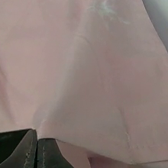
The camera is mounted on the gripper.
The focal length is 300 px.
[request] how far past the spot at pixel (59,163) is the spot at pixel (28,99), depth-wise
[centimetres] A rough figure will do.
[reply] 35
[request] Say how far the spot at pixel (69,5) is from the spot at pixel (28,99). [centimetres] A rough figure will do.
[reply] 15
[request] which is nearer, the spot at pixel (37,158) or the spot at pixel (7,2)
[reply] spot at pixel (37,158)
